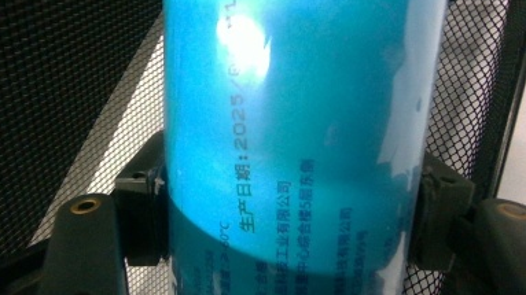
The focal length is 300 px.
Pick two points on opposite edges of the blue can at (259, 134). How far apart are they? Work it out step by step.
Actual size ≈ 5.5 cm
Endpoints: (166, 134), (425, 134)
Size in pixels = 425 - 166 = 259 px
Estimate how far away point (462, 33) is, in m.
0.16
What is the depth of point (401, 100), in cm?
5.5
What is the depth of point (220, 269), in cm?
6.2
